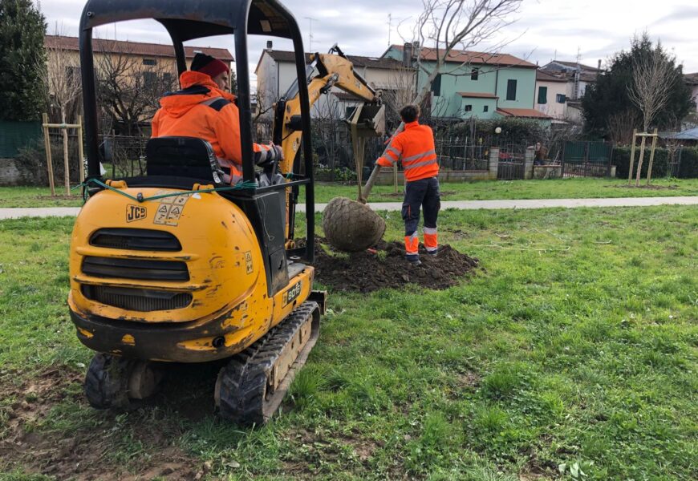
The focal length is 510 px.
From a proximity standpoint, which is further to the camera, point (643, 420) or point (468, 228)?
point (468, 228)

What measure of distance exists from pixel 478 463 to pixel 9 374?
137 inches

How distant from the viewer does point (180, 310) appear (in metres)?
2.84

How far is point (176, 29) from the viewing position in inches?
176

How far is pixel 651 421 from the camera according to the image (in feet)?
10.7

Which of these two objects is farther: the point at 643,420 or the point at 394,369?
the point at 394,369

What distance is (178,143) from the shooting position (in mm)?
3031

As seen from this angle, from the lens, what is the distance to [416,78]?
571 inches

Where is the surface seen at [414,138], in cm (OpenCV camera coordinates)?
(85, -133, 664)

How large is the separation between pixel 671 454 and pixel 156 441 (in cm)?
303

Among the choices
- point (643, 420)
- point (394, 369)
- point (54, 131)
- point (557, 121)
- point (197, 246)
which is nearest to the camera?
point (197, 246)

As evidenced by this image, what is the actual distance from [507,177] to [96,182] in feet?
63.9

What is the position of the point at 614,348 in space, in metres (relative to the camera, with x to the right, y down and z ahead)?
(2.25, 0.92, 4.34)

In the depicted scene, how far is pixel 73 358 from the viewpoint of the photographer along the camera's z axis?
4.12 m

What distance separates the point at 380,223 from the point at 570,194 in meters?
10.6

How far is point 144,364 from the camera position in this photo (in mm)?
3373

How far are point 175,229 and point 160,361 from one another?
46.8 inches

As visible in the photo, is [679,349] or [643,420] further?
[679,349]

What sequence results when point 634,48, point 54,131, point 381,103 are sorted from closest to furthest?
point 381,103
point 54,131
point 634,48

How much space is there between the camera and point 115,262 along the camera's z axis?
2881mm

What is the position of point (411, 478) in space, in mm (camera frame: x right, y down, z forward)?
(344, 1301, 2789)

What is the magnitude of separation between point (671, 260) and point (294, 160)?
571cm

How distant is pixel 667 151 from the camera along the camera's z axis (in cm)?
2275
